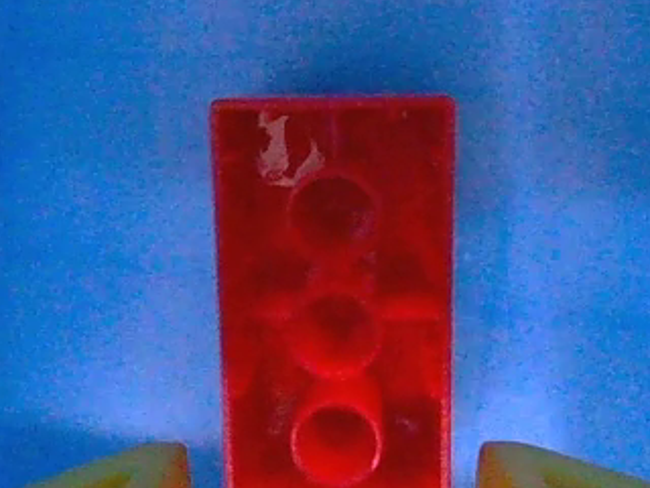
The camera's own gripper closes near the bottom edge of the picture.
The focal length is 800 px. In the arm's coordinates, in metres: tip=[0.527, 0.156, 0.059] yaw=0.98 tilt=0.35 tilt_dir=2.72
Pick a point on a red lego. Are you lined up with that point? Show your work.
Red lego: at (334, 322)
Spot straight below the gripper: (339, 419)
Gap right in the image: about -0.001 m
Gap up in the image: about 0.014 m
Image right, in the arm's axes = (cos(yaw), sin(yaw)) = (cos(0.98), sin(0.98)) = (0.557, 0.830)
Image up, in the arm's axes = (-sin(yaw), cos(yaw)) = (-0.830, 0.557)
Move = gap right * image right + gap up * image up = -0.001 * (0.557, 0.830) + 0.014 * (-0.830, 0.557) = (-0.012, 0.007) m
Goal = tip + move = (0.527, 0.156) + (-0.012, 0.007) = (0.515, 0.163) m
Distance to move = sqrt((-0.012)^2 + 0.007^2) = 0.014 m
Lined up (within 0.02 m)? 0.014 < 0.02, so yes
